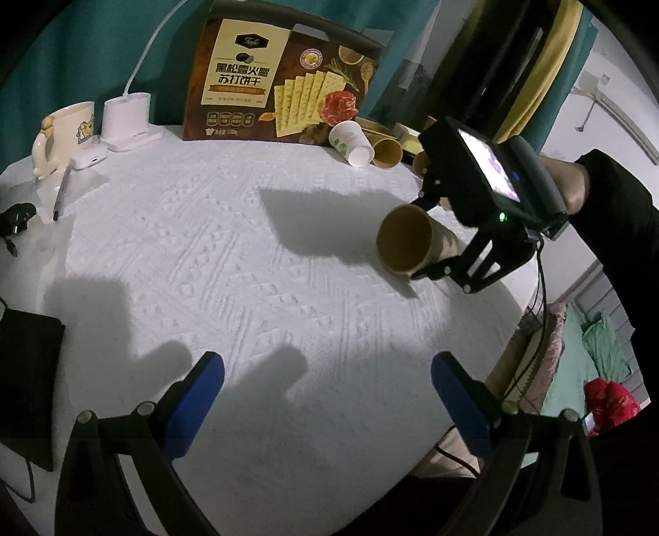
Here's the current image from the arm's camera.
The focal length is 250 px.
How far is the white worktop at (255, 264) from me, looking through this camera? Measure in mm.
211
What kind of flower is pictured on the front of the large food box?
A red, ruffled flower
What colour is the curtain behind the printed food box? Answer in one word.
Teal
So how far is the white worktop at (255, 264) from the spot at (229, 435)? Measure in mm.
139
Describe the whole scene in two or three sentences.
A table with a white cover holds a mug, a white device with a cable, a large printed food box and several paper cups. On the right, a person in a dark sleeve holds a black gripper device with a lit screen, its jaws around a brown paper cup. Another gripper's two jaws reach in from the bottom edge, and a sofa area is partly visible at the lower right.
